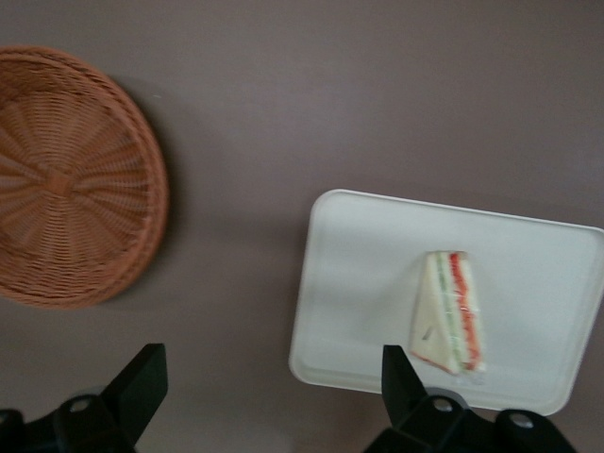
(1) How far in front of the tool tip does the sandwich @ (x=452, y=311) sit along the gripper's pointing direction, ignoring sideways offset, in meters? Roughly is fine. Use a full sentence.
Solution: For the fingertips to be even with the sandwich @ (x=452, y=311), the arm must advance 0.24 m.
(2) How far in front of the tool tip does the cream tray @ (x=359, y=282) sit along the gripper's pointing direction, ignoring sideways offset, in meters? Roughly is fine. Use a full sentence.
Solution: For the fingertips to be even with the cream tray @ (x=359, y=282), the arm must advance 0.30 m.
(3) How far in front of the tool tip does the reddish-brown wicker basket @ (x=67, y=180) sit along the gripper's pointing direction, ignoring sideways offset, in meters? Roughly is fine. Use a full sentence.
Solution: For the fingertips to be even with the reddish-brown wicker basket @ (x=67, y=180), the arm must advance 0.30 m.
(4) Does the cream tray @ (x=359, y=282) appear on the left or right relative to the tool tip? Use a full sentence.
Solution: To reach the cream tray @ (x=359, y=282), the hand has to go right.
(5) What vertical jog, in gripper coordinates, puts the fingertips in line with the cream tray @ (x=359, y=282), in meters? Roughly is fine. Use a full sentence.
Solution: The gripper's vertical error to the cream tray @ (x=359, y=282), expressed in its own frame, is 0.06 m down.
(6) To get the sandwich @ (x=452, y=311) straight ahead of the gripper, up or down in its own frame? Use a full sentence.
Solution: In the gripper's own frame, the vertical direction toward the sandwich @ (x=452, y=311) is down.
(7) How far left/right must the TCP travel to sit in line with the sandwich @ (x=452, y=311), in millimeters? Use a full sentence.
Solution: The arm's lateral step to align the jaws with the sandwich @ (x=452, y=311) is 181 mm right.
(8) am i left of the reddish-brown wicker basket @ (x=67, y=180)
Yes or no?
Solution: No.
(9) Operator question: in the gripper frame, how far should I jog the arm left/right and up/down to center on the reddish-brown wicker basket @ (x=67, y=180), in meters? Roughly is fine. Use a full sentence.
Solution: The sideways and vertical offset from the gripper's axis to the reddish-brown wicker basket @ (x=67, y=180) is 0.28 m left and 0.07 m up.
